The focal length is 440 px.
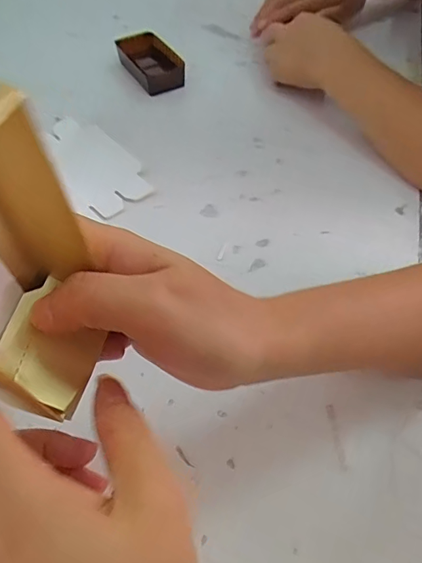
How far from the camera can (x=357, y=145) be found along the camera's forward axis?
42.1 centimetres

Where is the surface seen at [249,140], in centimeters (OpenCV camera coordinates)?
(3.9, -14.0, 44.4)

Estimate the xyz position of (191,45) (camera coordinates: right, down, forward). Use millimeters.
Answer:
(-26, -308, 584)

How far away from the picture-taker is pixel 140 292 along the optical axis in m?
0.151

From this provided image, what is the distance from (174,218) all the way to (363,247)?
0.510 feet

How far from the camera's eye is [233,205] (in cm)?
38.9

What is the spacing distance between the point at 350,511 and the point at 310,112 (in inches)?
14.64

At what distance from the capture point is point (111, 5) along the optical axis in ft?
2.964

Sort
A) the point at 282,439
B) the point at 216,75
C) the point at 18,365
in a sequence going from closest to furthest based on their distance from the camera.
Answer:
the point at 18,365 → the point at 282,439 → the point at 216,75

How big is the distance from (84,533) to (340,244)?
28.6cm

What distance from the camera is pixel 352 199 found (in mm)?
383

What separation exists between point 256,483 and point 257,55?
0.478m

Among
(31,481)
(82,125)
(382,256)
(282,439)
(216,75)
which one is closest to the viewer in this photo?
(31,481)

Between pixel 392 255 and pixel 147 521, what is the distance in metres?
0.281

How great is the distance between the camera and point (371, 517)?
23.3 centimetres

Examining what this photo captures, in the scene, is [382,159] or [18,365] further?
[382,159]

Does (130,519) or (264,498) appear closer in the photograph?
(130,519)

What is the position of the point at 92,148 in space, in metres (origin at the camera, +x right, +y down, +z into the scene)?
(-0.114, -0.129, 0.431)

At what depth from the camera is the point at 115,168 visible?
1.361ft

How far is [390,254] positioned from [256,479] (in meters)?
0.199

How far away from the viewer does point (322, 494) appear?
9.53 inches

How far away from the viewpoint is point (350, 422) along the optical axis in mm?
264

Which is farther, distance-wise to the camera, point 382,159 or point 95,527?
point 382,159
